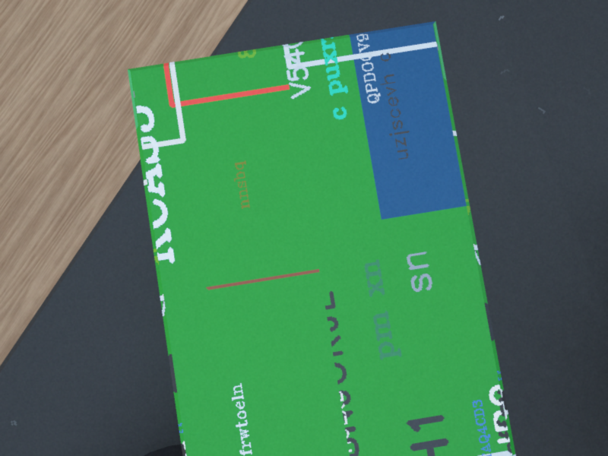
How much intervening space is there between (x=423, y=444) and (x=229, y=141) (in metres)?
0.07

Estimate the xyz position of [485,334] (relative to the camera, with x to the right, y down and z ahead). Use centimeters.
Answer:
(3.5, 2.1, 17.6)

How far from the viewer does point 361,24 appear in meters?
0.35

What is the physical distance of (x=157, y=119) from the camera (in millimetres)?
181

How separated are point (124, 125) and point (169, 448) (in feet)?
3.00

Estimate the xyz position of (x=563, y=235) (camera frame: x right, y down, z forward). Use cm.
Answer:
(9.6, 0.3, 33.9)

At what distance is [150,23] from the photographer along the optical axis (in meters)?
1.21

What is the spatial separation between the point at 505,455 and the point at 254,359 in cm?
5.1

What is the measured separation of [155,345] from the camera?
0.33 m

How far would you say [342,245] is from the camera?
178 millimetres

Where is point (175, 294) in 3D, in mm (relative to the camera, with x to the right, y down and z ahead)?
(-25, 13, 177)

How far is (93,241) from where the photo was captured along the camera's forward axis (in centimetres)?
33.8

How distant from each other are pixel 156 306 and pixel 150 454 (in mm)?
53

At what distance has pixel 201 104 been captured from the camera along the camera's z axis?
181 mm

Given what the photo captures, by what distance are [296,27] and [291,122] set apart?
6.94 inches

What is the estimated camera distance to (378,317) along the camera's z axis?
17.7 centimetres

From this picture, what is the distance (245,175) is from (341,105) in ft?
0.08

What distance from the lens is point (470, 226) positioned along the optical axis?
17.9cm
